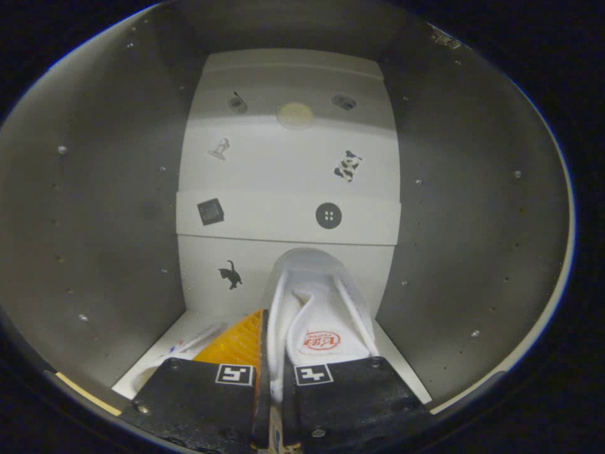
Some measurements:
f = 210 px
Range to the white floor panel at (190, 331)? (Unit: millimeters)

~239 millimeters

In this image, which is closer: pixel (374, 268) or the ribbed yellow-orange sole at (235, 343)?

The ribbed yellow-orange sole at (235, 343)

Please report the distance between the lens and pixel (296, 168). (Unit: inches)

~11.4 inches

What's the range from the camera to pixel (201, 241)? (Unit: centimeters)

~28.3 centimeters

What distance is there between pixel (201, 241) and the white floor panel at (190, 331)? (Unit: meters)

~0.163 meters

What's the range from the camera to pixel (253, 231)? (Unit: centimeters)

~28.9 centimeters

